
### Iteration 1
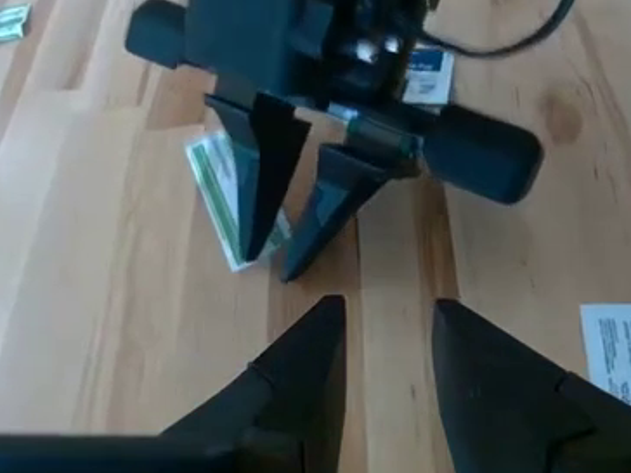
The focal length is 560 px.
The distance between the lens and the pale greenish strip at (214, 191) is 310 mm.
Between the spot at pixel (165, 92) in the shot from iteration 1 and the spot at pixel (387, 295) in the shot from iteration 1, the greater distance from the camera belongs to the spot at pixel (165, 92) in the shot from iteration 1.
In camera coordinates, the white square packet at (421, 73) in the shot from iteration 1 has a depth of 324 mm.

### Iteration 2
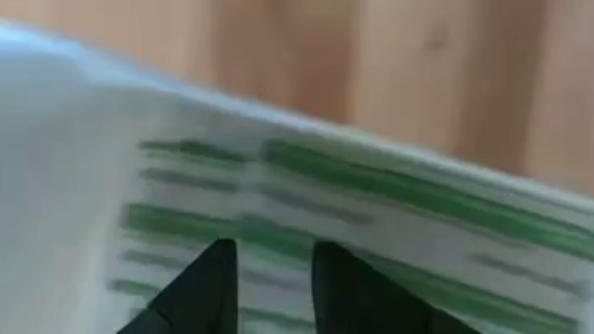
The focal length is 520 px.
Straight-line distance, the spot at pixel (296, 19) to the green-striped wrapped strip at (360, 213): 52 mm.

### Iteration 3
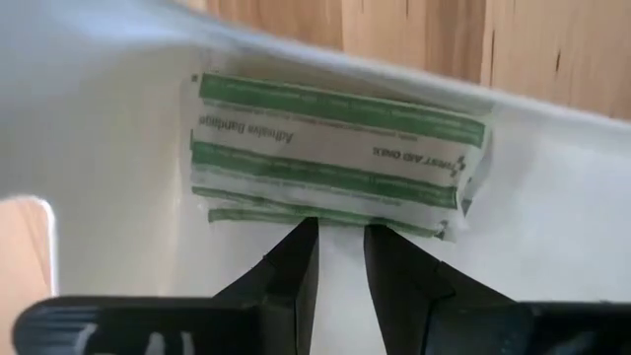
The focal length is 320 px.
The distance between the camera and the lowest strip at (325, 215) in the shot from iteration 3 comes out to 117 mm.
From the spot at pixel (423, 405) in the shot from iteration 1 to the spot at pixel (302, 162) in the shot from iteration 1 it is 148 mm.
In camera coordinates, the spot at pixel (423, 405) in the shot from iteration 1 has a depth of 230 mm.
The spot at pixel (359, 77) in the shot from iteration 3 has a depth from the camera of 105 mm.
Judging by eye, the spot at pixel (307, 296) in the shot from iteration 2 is 129 mm from the camera.
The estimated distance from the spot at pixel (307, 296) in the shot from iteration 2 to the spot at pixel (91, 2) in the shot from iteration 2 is 98 mm.
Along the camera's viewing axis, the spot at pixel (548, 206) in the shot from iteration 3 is 111 mm out.
